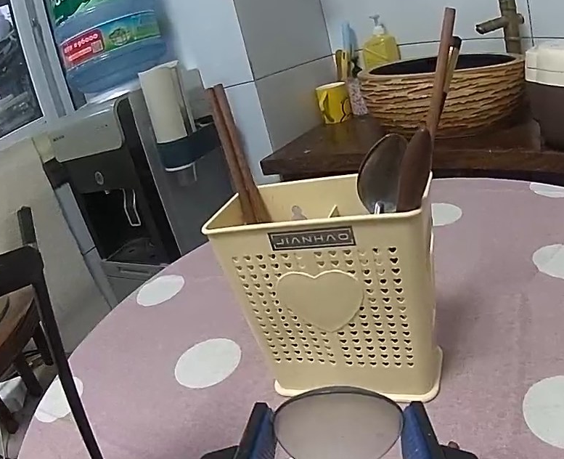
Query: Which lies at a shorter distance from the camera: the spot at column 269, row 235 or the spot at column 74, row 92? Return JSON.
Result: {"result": "spot at column 269, row 235"}
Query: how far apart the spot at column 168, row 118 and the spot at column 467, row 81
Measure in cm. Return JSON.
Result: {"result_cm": 61.1}
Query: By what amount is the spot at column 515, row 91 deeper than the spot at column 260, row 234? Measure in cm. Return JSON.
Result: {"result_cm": 51.6}
